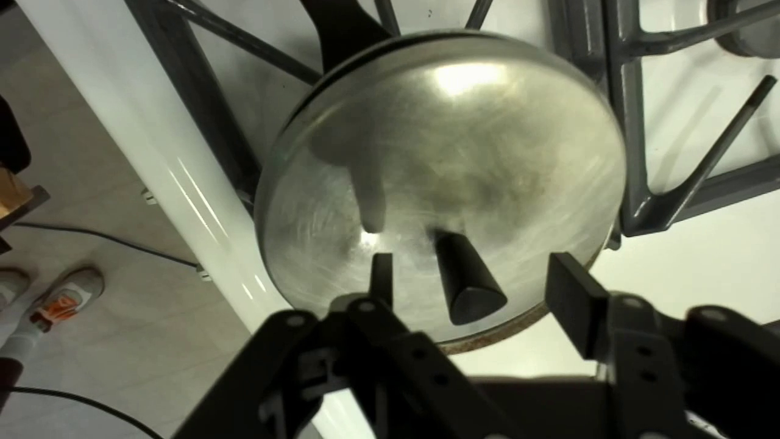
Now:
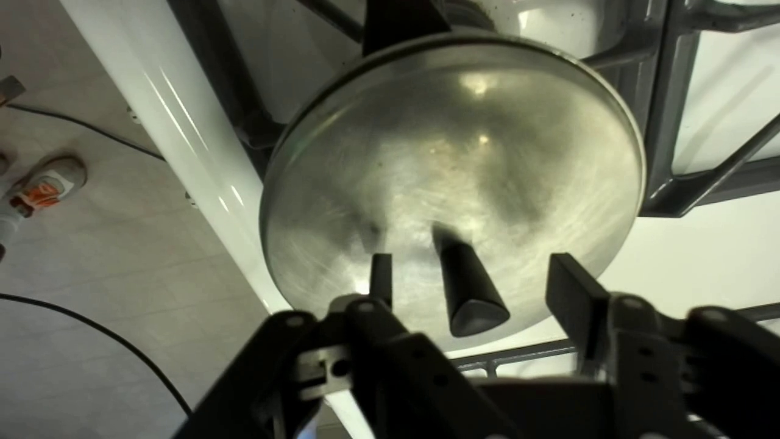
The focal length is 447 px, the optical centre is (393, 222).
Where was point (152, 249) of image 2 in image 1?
[167, 352]
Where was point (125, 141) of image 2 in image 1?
[142, 247]
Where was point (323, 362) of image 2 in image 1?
moved
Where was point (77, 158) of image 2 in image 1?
[95, 268]
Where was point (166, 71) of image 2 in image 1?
[175, 147]
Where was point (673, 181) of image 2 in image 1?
[651, 198]
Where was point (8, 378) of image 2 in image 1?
out of view
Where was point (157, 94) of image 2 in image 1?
[168, 169]
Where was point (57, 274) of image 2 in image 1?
[73, 390]
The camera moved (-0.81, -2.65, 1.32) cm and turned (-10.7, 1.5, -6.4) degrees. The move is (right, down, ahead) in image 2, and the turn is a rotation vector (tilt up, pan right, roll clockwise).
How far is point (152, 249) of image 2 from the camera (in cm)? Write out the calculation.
Same point in image 1: (167, 352)
Lens distortion: small
With the camera's turn undone = (167, 352) rotated by (10.7, -1.5, 6.4) degrees = (151, 241)
Shift in y = 241 - 249 = -8 px, too small to triangulate
Depth by eye ~ 156.6 cm
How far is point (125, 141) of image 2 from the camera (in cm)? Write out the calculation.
Same point in image 1: (142, 247)
Lens distortion: small
With the camera's turn undone = (142, 247) rotated by (10.7, -1.5, 6.4) degrees = (126, 133)
Shift in y = 133 - 141 = -8 px, too small to triangulate
Depth by eye ~ 129.8 cm
